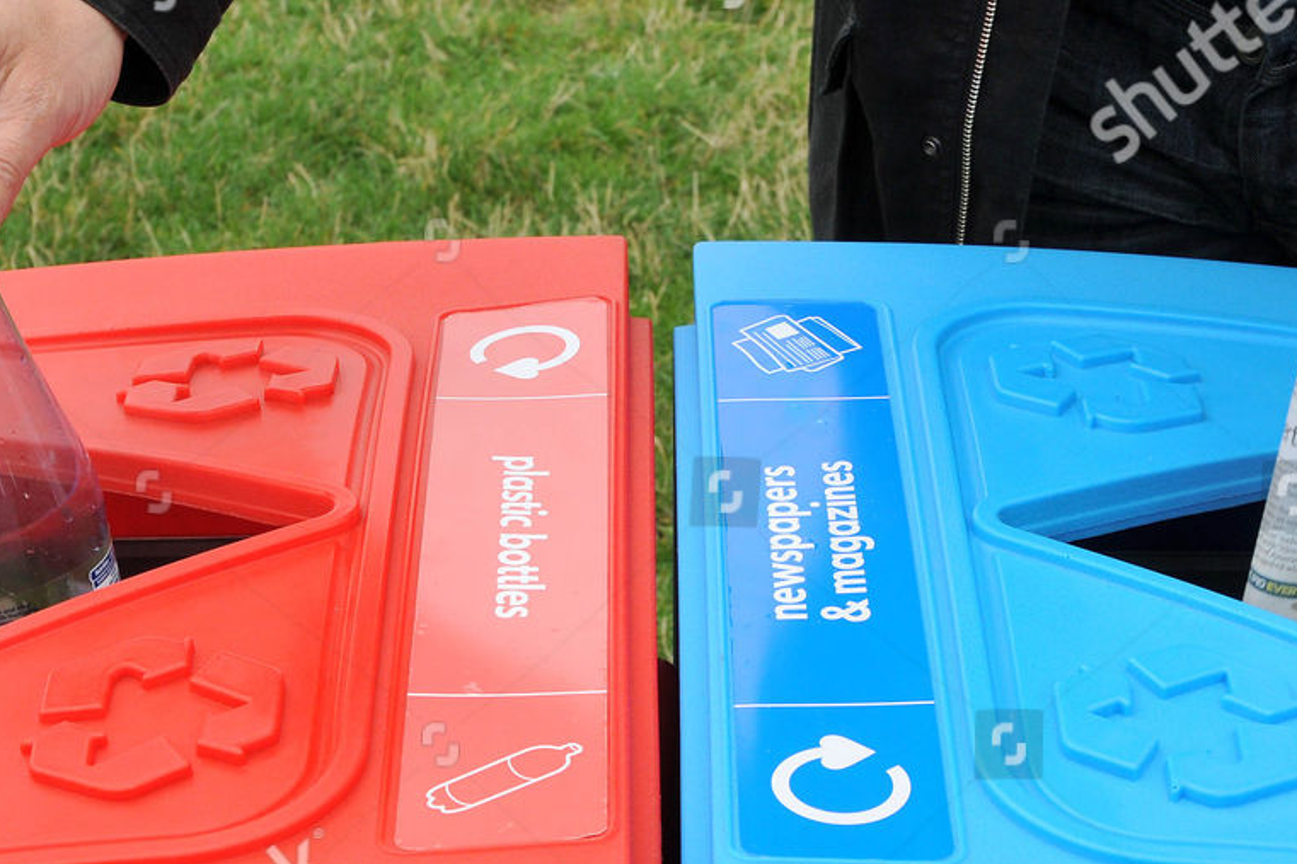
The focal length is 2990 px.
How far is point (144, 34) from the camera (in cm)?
117.9
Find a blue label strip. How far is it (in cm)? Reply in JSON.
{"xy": [822, 592], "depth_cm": 108.7}
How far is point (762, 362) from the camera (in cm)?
121.1
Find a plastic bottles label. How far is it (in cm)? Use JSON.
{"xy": [515, 587], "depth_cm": 109.8}
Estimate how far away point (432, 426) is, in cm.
119.3
